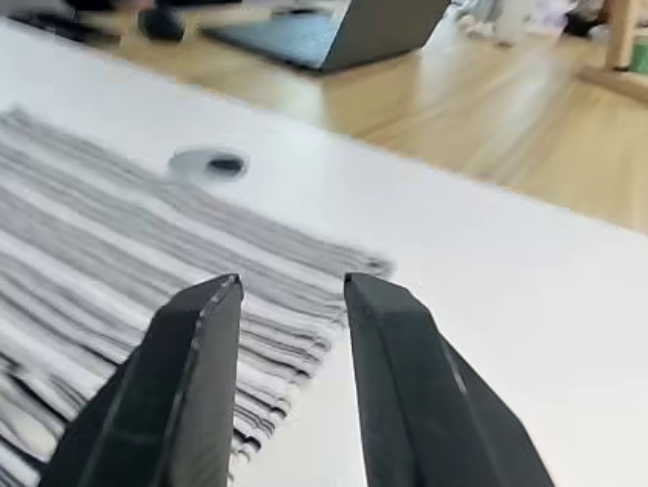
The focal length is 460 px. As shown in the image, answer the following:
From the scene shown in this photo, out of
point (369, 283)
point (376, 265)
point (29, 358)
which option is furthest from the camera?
point (376, 265)

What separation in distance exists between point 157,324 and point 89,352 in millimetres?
139

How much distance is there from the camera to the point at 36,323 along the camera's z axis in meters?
0.20

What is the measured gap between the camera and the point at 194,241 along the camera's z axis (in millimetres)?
268

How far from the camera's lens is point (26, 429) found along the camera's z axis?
153 mm

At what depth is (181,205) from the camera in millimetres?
299

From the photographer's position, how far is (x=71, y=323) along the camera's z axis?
0.651ft

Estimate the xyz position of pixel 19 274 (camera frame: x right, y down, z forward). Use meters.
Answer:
(-0.152, 0.015, 0.220)

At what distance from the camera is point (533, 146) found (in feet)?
1.65

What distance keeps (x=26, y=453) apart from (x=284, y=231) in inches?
7.21

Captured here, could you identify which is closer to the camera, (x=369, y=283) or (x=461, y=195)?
(x=369, y=283)

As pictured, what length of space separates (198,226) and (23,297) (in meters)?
0.10

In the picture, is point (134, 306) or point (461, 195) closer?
point (134, 306)

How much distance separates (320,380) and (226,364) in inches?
4.77

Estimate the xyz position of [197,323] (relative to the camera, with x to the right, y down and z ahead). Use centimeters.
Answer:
(-2.0, 1.2, 7.1)

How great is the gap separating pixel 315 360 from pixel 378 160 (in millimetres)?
238

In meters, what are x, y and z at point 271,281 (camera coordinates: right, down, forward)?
(-0.028, 0.021, 0.247)

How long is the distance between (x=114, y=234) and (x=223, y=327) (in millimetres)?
211

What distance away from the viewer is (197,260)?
0.25 meters

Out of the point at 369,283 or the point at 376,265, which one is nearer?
the point at 369,283

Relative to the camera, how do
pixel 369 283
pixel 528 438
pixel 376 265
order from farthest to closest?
1. pixel 376 265
2. pixel 369 283
3. pixel 528 438

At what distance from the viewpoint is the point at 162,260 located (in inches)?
9.76

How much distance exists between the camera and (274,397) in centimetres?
18.2
